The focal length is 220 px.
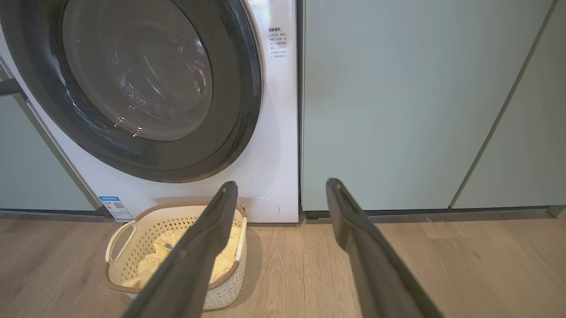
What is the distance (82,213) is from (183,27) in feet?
2.51

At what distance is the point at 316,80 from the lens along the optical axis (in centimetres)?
41.0

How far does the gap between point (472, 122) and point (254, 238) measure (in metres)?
0.62

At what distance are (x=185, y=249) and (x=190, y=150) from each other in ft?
1.48

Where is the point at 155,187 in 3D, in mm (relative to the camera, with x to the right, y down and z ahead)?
(-345, 79, 596)

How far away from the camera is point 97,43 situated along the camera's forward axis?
42.5cm

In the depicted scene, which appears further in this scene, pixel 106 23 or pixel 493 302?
pixel 493 302

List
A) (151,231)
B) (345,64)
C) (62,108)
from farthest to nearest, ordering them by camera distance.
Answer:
(151,231), (62,108), (345,64)

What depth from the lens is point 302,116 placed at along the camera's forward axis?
0.45m

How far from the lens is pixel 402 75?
1.315 ft

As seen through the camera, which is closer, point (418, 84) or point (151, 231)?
point (418, 84)

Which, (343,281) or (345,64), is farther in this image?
(343,281)

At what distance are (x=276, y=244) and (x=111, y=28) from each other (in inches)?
25.29

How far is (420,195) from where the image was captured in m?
0.58

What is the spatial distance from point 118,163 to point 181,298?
564mm

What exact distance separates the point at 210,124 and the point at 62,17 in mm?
321

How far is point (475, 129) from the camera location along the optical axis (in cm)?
46.0

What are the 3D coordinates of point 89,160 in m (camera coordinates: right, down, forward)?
(-0.494, 0.004, 0.550)

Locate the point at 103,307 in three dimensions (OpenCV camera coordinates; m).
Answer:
(-0.441, 0.372, 0.517)

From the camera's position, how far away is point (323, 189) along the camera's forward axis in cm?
57.2

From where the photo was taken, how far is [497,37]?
0.36m

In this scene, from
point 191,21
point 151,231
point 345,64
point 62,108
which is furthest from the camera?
point 151,231

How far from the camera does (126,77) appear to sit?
470 millimetres
